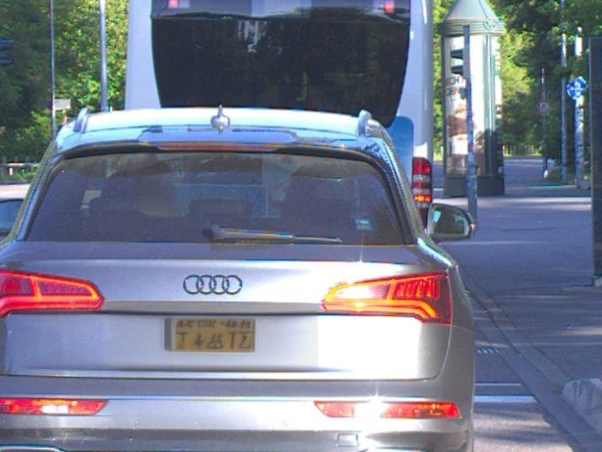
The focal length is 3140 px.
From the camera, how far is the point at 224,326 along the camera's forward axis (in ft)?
34.3

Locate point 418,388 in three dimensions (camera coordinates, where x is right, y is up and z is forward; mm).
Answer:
(386, -529, 10316)

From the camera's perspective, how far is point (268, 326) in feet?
34.2

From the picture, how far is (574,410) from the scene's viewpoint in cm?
1818

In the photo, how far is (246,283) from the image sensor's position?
10.4 meters

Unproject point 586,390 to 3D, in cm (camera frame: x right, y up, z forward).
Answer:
(177, -101, 1949)

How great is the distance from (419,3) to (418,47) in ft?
2.03

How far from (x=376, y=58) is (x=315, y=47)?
51 cm

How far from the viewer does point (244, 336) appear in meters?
10.5

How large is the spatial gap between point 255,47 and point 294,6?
472mm

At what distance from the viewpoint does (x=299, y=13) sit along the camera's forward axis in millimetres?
24943

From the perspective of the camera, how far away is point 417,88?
24813 millimetres

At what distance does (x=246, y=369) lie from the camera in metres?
10.4

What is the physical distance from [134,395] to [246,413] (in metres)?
0.39

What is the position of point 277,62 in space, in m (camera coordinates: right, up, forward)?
(-0.18, 1.24, 24.13)

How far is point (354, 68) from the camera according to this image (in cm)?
2492
